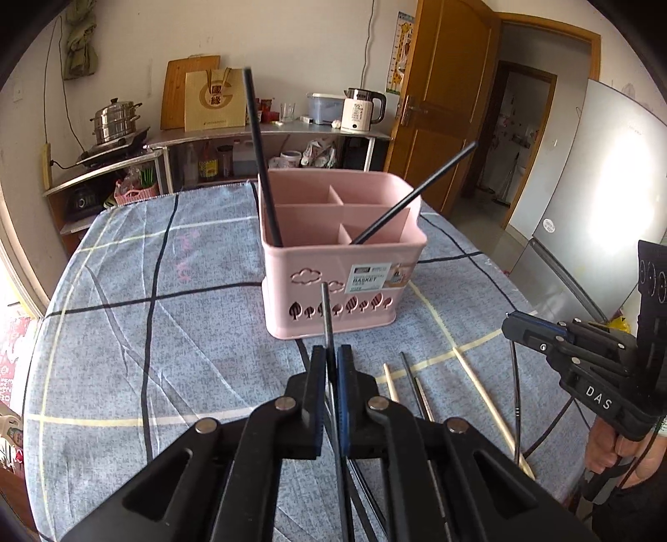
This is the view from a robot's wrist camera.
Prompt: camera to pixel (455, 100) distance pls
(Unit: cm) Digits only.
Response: 112.2

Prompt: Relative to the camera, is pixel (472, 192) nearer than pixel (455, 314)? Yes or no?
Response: No

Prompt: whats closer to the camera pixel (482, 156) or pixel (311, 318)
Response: pixel (311, 318)

